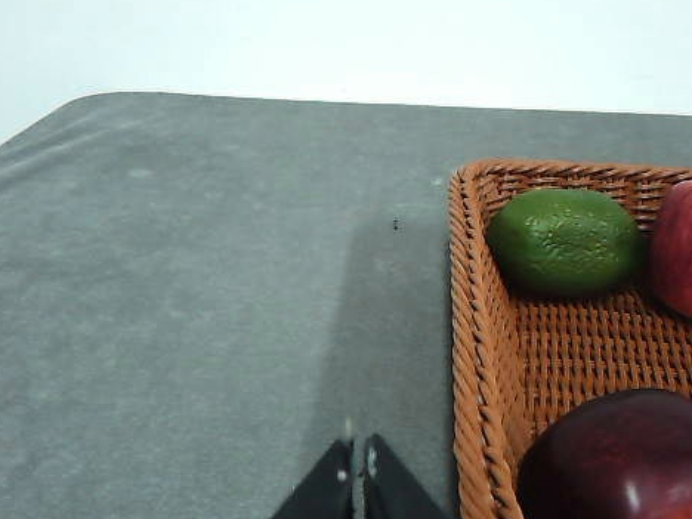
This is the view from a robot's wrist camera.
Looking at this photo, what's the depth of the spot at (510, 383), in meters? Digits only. 0.283
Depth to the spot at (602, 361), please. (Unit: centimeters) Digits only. 32.0
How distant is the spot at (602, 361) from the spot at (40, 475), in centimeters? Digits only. 25.5
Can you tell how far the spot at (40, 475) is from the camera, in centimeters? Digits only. 27.4
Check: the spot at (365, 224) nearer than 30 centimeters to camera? no
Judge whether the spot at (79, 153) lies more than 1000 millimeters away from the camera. no
